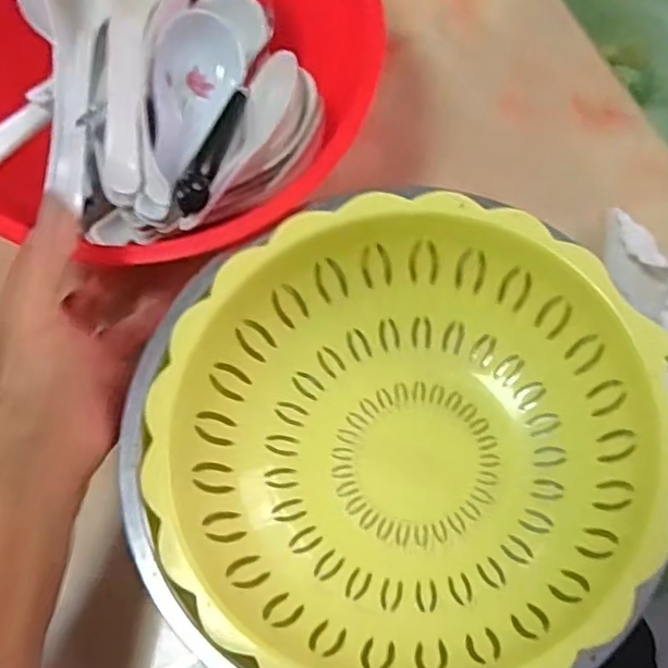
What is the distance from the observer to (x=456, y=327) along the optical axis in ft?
1.27

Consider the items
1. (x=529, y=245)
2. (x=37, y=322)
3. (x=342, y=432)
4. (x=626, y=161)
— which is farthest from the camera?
(x=626, y=161)

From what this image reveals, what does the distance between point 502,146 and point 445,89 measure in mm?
56

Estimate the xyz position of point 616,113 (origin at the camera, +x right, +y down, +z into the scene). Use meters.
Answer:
(0.184, -0.136, 0.440)

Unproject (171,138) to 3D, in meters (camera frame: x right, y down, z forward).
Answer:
(-0.082, -0.097, 0.401)

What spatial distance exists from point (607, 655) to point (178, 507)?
20.9cm

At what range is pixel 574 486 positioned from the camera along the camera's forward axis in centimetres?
33.9

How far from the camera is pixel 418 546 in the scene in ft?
1.16

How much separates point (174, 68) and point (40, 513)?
0.25m

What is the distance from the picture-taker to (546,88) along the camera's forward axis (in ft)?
1.50

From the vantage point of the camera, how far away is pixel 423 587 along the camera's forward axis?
33.9 centimetres

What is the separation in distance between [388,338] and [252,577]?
15.4 centimetres

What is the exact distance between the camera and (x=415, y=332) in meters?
0.39

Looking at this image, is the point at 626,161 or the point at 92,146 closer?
the point at 92,146

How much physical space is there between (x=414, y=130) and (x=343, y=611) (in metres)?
0.31

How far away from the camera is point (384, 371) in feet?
1.29

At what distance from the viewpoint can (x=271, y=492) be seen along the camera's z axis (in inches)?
14.45

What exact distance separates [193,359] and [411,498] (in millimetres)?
137

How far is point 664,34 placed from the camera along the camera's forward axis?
0.46m

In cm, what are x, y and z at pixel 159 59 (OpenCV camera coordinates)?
(-8.8, -14.0, 41.3)

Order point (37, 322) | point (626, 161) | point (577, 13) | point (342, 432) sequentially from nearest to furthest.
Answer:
point (37, 322)
point (342, 432)
point (626, 161)
point (577, 13)

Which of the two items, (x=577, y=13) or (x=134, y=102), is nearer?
(x=134, y=102)
